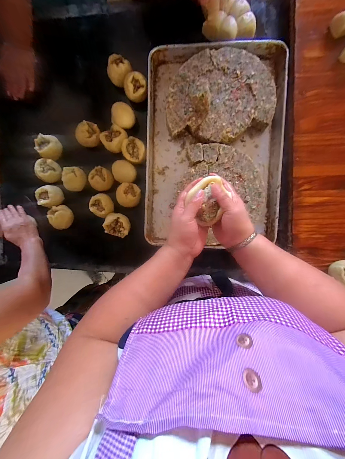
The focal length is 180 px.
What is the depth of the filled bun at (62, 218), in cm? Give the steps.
Opposite edges: (46, 217), (74, 217)
Actual size ≈ 9.4 cm
Size in the image = 74 - 46 = 28 px
Distance from the camera = focal length × actual size / size in the image = 180 × 9.4 / 28 = 60.4 cm
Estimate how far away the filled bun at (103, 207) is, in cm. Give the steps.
Opposite edges: (88, 205), (114, 205)
Actual size ≈ 8.6 cm
Size in the image = 114 - 88 = 26 px
Distance from the camera = focal length × actual size / size in the image = 180 × 8.6 / 26 = 59.5 cm
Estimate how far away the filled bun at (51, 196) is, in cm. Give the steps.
Opposite edges: (35, 196), (64, 196)
Actual size ≈ 9.9 cm
Size in the image = 64 - 35 = 29 px
Distance from the camera = focal length × actual size / size in the image = 180 × 9.9 / 29 = 61.4 cm
